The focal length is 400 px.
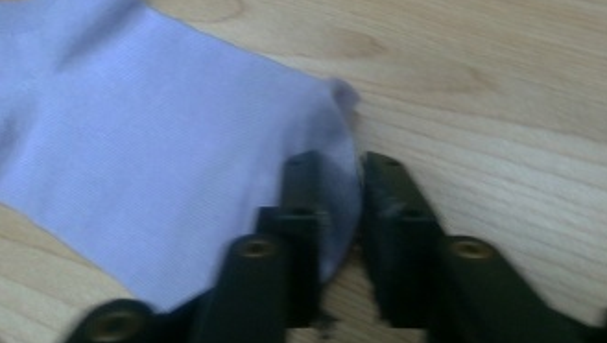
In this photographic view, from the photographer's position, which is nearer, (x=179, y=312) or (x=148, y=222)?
(x=179, y=312)

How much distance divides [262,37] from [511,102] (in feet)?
0.273

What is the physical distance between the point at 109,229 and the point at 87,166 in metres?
0.020

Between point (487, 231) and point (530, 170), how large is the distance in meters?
0.023

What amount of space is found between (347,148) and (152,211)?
0.054 metres

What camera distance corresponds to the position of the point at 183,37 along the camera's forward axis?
0.452 ft

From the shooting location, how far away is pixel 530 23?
0.426 feet

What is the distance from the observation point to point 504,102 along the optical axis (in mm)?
124

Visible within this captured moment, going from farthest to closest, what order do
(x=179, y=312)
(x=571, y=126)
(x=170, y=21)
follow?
(x=170, y=21)
(x=571, y=126)
(x=179, y=312)

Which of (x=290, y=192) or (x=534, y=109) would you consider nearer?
(x=290, y=192)

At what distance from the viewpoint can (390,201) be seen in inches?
3.03

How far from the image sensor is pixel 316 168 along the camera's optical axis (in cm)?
9.2

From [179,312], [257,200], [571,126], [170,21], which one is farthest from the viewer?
[170,21]

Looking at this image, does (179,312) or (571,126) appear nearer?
(179,312)

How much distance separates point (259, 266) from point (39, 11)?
0.442 feet

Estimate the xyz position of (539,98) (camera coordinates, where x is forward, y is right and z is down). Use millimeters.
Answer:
(123, 72, -22)

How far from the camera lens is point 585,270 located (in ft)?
0.357

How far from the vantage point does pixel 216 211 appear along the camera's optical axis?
10.0cm

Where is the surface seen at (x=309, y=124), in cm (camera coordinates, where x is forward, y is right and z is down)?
(10.3, 0.1, -1.2)

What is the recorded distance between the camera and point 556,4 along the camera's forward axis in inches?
5.16

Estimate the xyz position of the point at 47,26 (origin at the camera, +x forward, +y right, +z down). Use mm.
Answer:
(137, -89, -50)

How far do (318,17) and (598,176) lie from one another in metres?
0.099

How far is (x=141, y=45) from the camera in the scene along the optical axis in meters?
0.138
